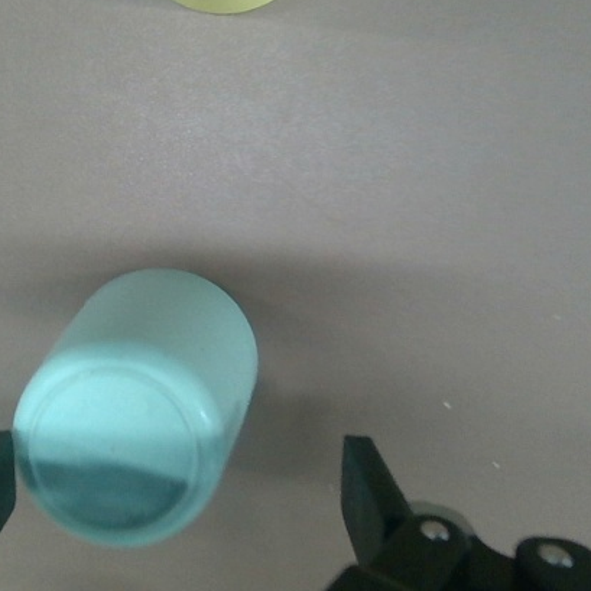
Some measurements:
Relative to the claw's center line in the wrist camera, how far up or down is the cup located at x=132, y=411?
up: 2.3 cm
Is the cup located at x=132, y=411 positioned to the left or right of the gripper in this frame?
left
